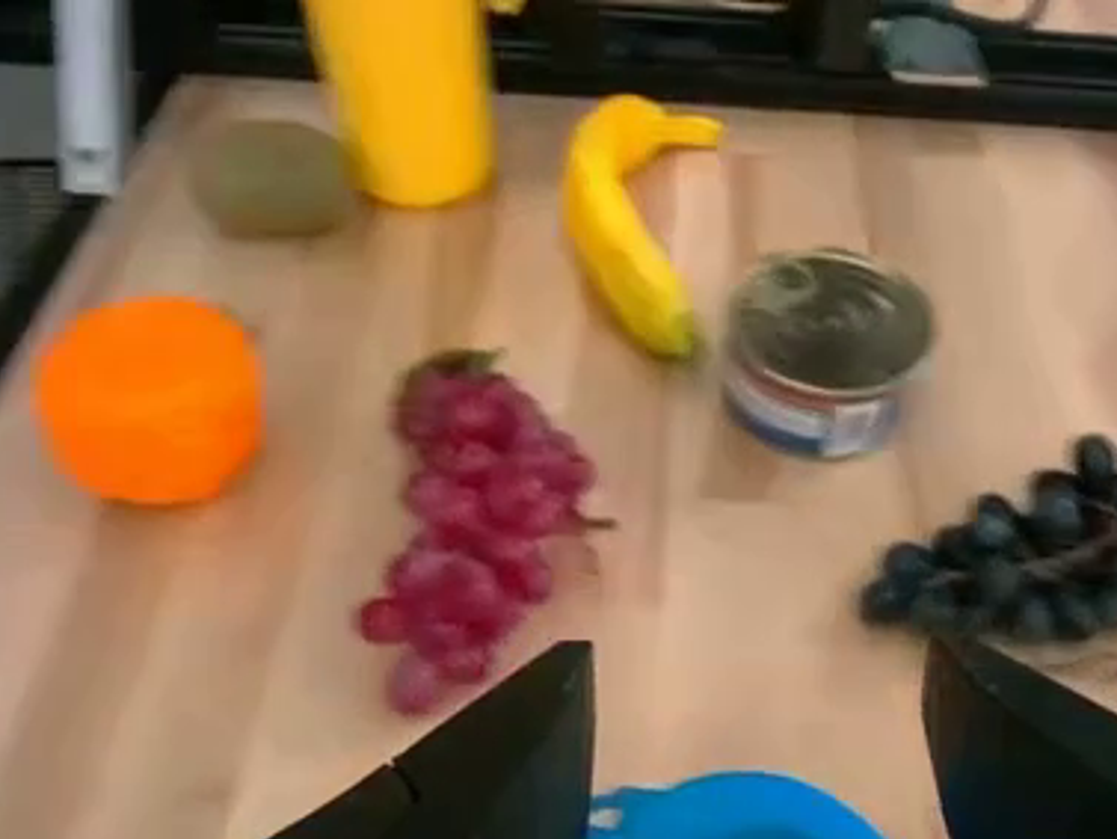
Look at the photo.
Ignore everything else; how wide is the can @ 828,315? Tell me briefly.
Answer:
Around 7.4 centimetres, I'd say.
